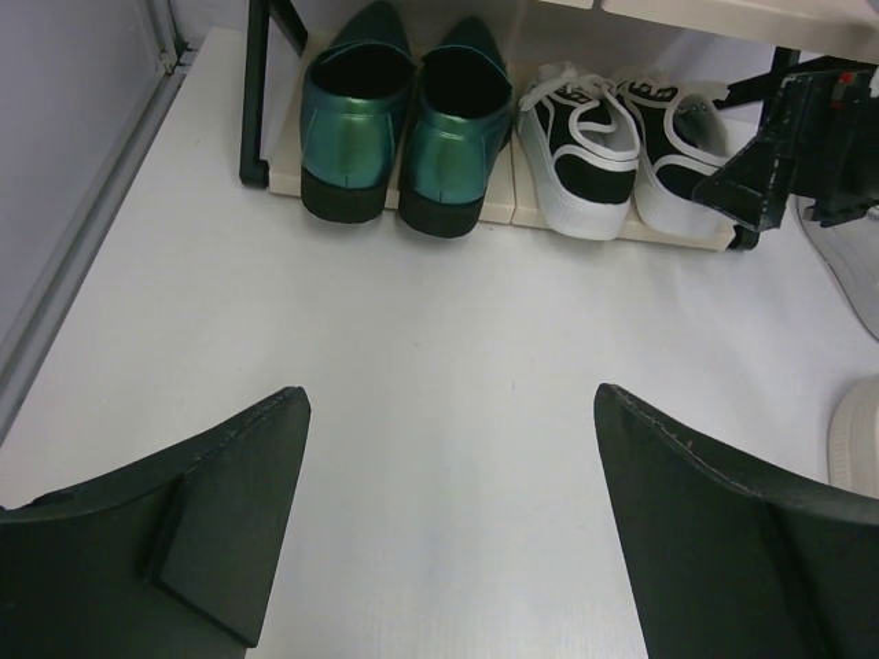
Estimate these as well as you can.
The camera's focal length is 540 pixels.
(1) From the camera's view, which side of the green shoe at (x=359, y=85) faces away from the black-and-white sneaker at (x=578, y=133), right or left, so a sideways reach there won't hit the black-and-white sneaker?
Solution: left
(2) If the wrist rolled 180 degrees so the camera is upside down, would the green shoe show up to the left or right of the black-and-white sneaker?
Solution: right
